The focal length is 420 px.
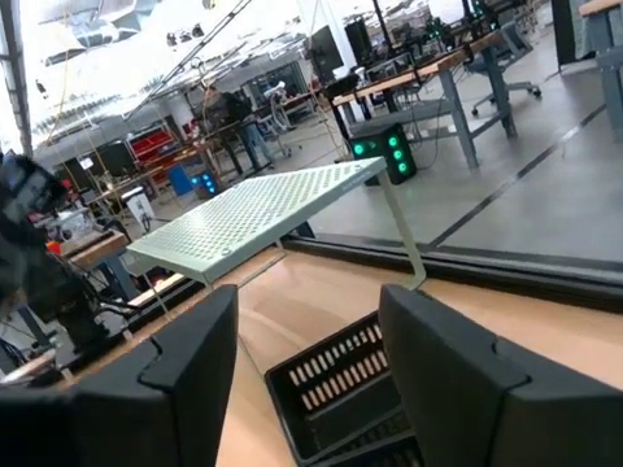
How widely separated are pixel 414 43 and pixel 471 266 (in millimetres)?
3313

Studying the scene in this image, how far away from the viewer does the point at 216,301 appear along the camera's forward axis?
3.51 inches

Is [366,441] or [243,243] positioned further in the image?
[243,243]

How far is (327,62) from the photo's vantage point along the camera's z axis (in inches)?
160.76

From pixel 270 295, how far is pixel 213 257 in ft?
0.895

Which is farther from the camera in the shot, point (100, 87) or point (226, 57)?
point (226, 57)

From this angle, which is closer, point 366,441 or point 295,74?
point 366,441

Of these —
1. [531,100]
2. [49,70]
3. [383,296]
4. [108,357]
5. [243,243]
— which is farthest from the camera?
[531,100]

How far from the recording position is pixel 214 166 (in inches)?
175.06

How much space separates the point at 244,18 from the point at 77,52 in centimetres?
166.4

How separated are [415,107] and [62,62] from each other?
126.69 inches

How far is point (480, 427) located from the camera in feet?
0.222

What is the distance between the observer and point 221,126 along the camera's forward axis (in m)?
4.431

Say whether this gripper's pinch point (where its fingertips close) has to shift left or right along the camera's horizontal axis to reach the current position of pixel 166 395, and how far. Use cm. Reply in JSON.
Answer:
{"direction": "left", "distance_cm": 2.0}

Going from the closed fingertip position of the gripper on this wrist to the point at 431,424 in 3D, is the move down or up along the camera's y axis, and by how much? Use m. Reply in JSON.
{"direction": "down", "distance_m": 0.019}

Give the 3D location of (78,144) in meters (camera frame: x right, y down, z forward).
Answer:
(-2.267, -0.867, 3.918)

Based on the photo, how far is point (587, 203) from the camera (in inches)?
88.04

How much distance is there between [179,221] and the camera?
2.039ft

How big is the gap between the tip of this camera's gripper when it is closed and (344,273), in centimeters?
49.1

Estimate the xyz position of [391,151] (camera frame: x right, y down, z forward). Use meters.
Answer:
(0.654, -0.683, 3.565)

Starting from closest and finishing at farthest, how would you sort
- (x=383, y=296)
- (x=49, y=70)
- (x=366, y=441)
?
(x=383, y=296)
(x=366, y=441)
(x=49, y=70)

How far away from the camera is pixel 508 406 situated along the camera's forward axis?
6.1 centimetres

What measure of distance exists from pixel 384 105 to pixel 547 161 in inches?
63.18

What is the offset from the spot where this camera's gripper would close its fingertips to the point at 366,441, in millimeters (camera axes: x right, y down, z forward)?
(33, 112, 158)

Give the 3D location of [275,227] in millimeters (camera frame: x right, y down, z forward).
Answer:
(-33, -5, 383)

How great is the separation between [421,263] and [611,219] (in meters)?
1.965

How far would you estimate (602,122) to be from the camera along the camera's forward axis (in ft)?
10.254
